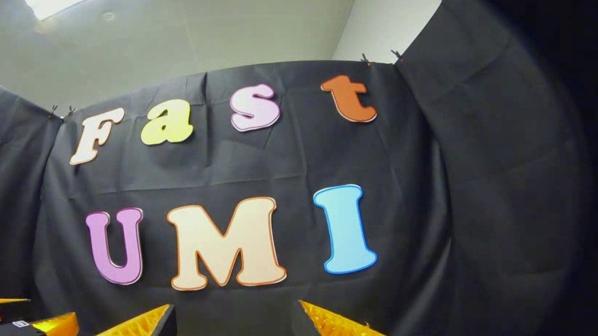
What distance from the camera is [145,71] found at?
198.7cm

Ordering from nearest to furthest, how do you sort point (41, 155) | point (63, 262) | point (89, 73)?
1. point (63, 262)
2. point (41, 155)
3. point (89, 73)

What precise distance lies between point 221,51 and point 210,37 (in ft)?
0.787

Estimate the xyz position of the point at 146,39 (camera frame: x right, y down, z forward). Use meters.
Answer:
(-1.287, -1.503, 1.583)

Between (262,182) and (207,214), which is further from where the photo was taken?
(262,182)

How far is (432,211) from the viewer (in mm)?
775

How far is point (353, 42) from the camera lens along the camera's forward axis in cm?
191.9

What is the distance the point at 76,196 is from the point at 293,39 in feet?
7.925

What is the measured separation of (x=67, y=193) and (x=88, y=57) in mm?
1988

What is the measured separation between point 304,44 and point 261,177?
2.154 meters

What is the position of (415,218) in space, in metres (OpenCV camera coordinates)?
(0.431, 0.176, 0.751)

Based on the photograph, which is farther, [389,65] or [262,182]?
[389,65]

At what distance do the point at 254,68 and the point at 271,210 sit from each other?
75.0 centimetres

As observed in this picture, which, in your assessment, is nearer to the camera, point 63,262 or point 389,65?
point 63,262

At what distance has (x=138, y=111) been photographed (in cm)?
86.2

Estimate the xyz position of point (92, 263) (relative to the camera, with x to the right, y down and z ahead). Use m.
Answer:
(-0.727, 0.376, 0.527)

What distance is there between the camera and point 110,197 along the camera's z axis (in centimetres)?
65.0

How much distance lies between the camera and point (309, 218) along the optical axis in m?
0.714

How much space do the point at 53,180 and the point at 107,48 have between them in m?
1.792

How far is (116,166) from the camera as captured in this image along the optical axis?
2.350ft

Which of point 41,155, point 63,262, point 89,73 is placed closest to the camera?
point 63,262

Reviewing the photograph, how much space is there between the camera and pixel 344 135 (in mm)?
864

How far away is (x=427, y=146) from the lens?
2.914ft
